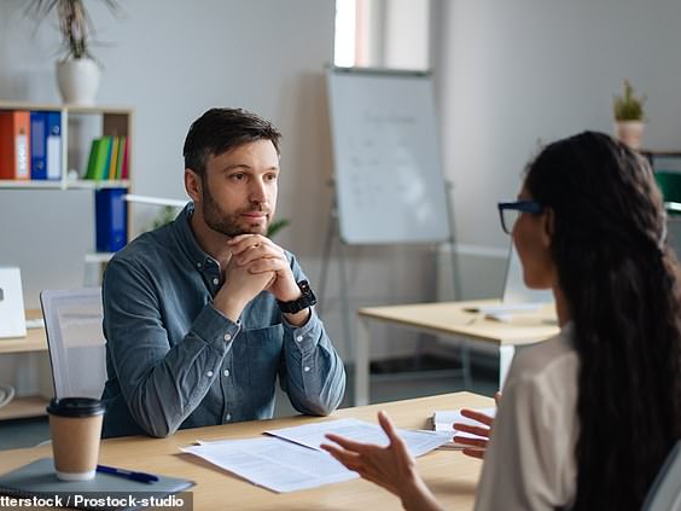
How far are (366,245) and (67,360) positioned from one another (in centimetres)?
433

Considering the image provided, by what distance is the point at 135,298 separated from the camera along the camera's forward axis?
86.1 inches

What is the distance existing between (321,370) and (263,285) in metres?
0.25

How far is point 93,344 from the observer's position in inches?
99.3

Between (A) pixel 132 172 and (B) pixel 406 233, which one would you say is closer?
(A) pixel 132 172

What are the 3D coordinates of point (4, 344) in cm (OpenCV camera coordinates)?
(-112, 30, 373)

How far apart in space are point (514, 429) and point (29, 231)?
3.45 metres

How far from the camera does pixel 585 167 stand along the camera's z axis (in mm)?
1364

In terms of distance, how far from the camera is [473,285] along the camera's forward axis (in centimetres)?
675

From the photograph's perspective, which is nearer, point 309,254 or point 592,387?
point 592,387

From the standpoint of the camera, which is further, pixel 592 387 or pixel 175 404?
pixel 175 404

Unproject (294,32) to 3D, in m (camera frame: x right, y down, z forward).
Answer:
(-0.26, -1.26, 6.30)

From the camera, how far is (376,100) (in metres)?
6.43

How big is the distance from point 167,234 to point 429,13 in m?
4.92

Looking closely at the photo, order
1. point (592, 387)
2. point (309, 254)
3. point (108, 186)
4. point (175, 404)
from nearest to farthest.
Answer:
1. point (592, 387)
2. point (175, 404)
3. point (108, 186)
4. point (309, 254)

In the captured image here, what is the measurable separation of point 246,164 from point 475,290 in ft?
15.0

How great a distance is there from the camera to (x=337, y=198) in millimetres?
6215

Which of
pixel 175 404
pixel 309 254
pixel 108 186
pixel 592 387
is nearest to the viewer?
pixel 592 387

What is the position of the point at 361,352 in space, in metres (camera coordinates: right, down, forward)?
(0.08, 0.39, 4.48)

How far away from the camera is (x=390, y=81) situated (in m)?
6.51

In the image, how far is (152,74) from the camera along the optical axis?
578cm

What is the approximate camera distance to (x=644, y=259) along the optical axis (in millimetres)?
1350

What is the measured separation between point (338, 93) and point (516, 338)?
2750 mm
